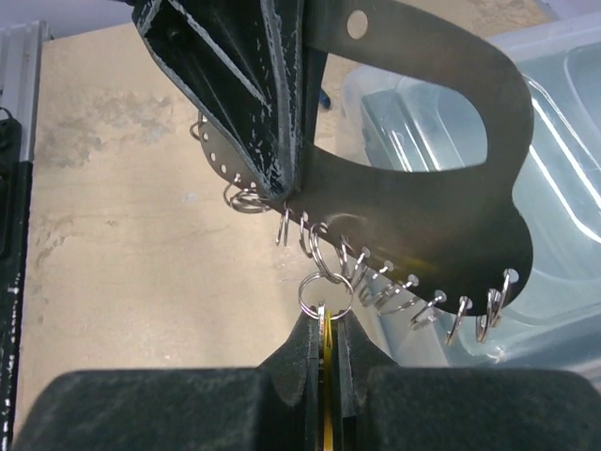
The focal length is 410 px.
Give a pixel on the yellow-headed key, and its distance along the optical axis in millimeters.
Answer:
(328, 327), 112 millimeters

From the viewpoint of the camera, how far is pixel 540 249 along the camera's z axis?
0.545ft

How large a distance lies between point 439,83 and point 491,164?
2.7 cm

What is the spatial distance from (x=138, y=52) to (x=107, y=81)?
0.06 meters

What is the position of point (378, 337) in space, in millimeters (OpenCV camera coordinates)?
(71, 101, 361)

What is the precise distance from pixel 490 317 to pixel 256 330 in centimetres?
29.5

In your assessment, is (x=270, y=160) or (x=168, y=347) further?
(x=168, y=347)

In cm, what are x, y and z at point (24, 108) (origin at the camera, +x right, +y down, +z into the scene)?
(-35.7, -15.2, 56.0)

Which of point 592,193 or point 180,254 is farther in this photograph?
point 180,254

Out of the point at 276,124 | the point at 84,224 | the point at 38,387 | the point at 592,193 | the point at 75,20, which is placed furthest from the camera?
the point at 75,20

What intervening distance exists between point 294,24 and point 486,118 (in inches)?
2.68

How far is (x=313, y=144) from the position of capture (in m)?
0.15

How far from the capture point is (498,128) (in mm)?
104

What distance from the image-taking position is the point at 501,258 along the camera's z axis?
0.11 meters

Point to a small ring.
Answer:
[324, 291]

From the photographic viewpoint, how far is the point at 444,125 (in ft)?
0.67

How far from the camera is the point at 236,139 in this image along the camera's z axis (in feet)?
0.52

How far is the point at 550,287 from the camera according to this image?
16.0 cm

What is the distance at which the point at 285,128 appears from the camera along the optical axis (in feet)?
0.47
